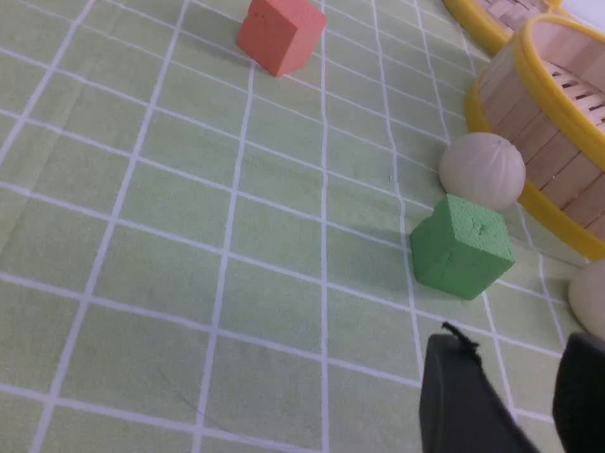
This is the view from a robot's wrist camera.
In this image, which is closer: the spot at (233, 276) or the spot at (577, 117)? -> spot at (233, 276)
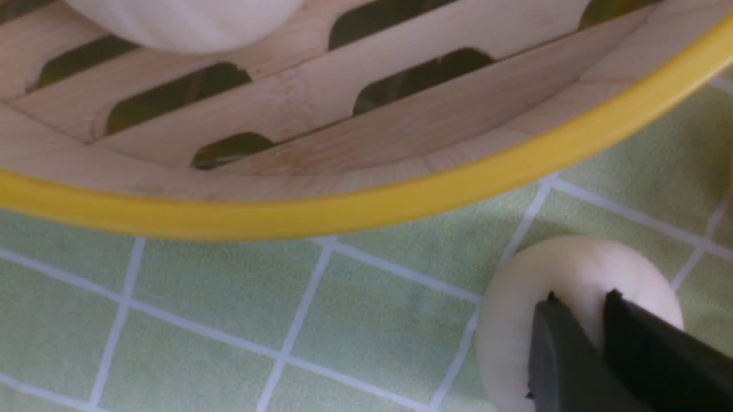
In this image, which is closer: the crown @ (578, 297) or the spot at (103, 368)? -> crown @ (578, 297)
